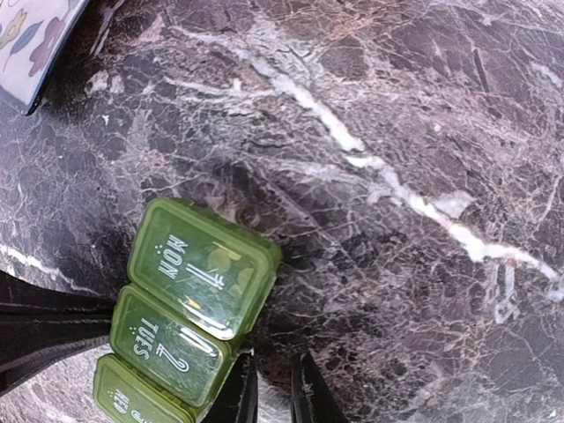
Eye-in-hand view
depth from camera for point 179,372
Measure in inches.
Roughly 3.1 in from the viewpoint.
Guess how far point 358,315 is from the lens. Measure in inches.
Estimated at 3.6 in.
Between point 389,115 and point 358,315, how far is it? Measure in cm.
~6.5 cm
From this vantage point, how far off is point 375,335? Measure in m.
I'd say 0.090 m.
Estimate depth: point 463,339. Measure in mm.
Somewhere near 82 mm.
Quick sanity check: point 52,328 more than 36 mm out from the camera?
Yes.
